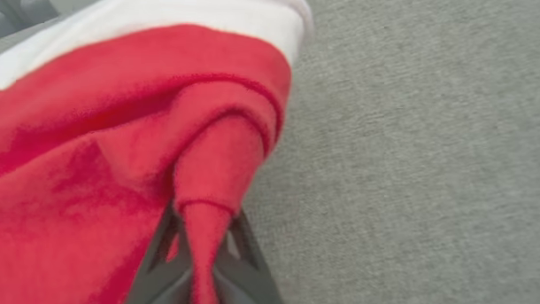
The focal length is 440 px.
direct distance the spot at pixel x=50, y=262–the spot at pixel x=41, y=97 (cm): 5
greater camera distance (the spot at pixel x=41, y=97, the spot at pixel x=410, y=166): spot at pixel x=410, y=166
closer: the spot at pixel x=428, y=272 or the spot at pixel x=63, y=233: spot at pixel x=63, y=233
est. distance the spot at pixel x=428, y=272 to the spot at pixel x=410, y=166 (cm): 4
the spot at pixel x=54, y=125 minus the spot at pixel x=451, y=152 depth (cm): -6
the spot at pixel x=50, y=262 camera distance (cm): 11
